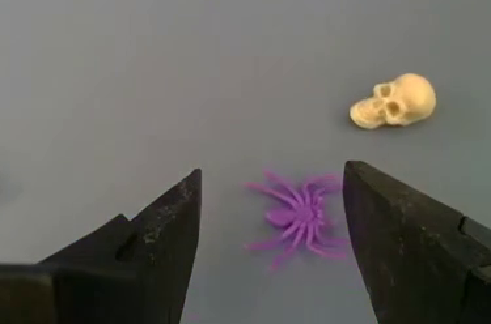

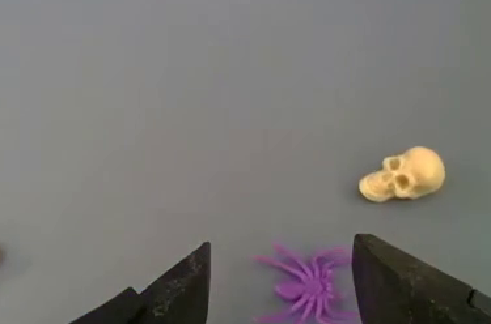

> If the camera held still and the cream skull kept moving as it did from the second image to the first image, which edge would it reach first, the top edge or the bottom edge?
the top edge
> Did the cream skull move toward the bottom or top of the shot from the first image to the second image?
bottom
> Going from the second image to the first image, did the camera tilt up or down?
down
